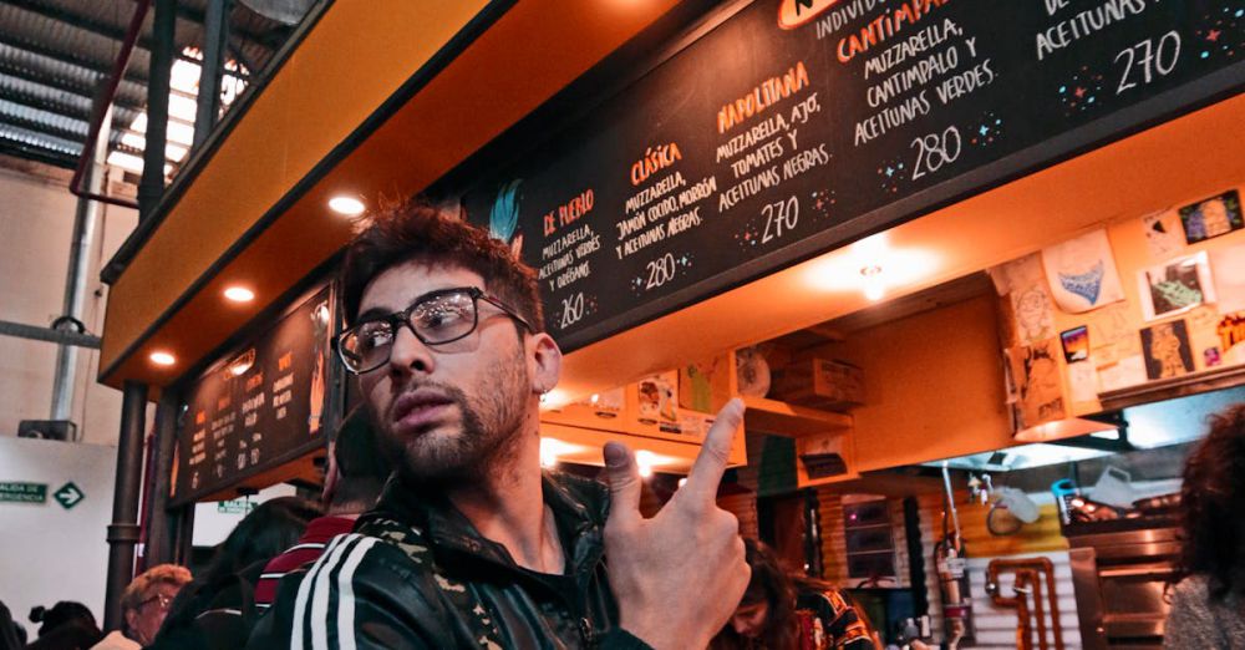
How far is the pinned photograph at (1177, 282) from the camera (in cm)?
390.6
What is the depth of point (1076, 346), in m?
4.24
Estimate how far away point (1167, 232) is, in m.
3.91
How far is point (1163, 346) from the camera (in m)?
3.94
